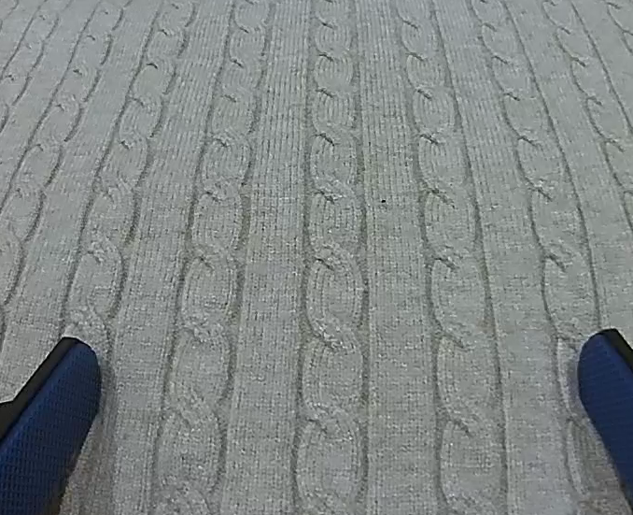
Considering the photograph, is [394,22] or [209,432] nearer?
[209,432]

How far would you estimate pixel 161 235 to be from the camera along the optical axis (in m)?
0.13

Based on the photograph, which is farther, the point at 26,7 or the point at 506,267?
the point at 26,7

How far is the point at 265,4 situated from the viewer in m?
0.18

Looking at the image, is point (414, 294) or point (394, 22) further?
point (394, 22)

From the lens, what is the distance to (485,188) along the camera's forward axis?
0.434ft

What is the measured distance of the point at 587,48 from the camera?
0.526 feet

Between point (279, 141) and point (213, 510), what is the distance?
0.09 m

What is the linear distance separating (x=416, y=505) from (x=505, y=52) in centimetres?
13.0

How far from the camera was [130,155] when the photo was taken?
143 millimetres

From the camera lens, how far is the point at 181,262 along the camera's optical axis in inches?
4.92

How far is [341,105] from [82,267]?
3.10 inches

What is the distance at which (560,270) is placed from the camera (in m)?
0.12

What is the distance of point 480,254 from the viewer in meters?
0.12

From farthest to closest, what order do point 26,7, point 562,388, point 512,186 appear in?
point 26,7 → point 512,186 → point 562,388

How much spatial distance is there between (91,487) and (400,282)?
0.07 metres

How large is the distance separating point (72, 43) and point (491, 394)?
170 mm

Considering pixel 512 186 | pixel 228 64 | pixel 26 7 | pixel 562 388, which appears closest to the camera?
pixel 562 388

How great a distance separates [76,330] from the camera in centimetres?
11.6

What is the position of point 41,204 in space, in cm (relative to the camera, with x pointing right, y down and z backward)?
(-7.0, -1.2, -13.4)

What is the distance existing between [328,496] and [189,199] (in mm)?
74

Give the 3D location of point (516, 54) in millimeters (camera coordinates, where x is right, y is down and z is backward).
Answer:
(61, -60, -160)

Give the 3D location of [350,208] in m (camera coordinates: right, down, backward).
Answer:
(0.008, -0.011, -0.131)
